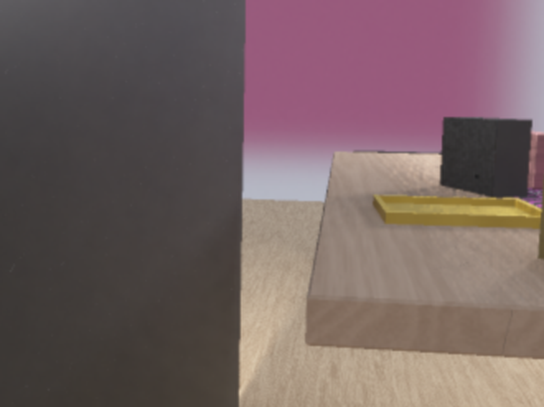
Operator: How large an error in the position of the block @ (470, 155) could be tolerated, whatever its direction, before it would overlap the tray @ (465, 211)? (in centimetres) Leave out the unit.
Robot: 8.7
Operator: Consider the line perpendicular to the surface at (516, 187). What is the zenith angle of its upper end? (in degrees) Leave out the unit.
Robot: 90
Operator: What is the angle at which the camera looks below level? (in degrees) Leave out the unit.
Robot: 8
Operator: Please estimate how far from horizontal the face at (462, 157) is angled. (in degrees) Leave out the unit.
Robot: 90
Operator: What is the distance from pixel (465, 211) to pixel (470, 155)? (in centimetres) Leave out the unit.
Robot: 19.6
